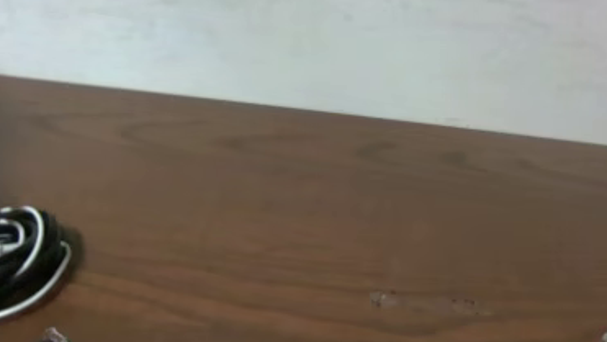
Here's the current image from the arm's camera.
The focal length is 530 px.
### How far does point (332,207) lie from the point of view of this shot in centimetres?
About 44.8 centimeters

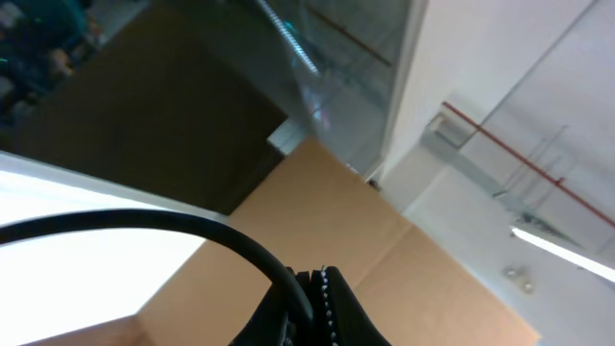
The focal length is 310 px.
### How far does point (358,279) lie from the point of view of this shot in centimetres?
About 85.7 centimeters

